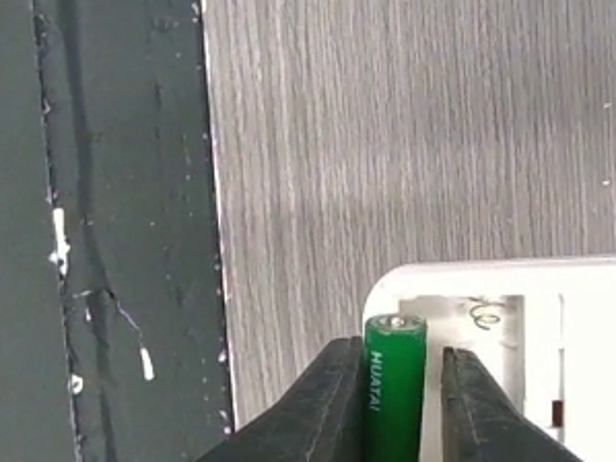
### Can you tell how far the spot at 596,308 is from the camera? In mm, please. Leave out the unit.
133

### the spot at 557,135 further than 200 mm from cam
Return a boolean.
True

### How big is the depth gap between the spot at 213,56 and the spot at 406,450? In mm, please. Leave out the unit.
193

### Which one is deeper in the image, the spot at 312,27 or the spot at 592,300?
spot at 312,27

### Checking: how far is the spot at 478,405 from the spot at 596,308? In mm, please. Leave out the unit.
39

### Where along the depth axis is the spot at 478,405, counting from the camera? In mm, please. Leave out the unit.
105

